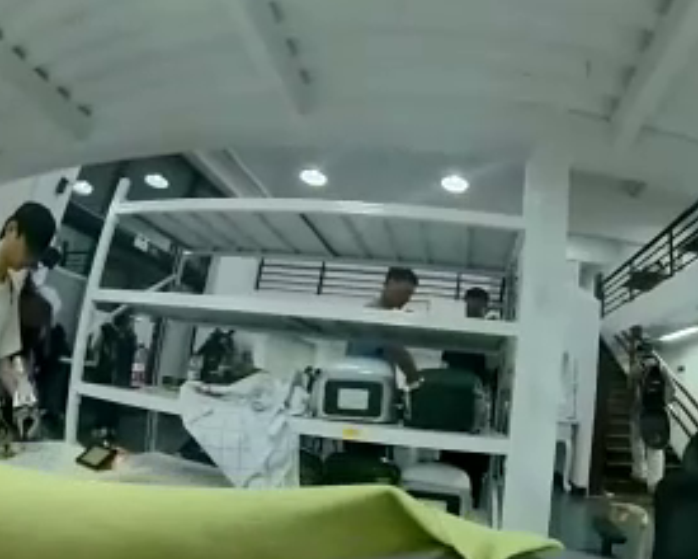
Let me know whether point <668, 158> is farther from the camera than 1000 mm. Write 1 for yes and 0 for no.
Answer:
1
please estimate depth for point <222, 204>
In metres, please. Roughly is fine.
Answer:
Roughly 1.74 m from the viewpoint.
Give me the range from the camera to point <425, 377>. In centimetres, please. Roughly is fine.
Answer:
That's 141 cm.
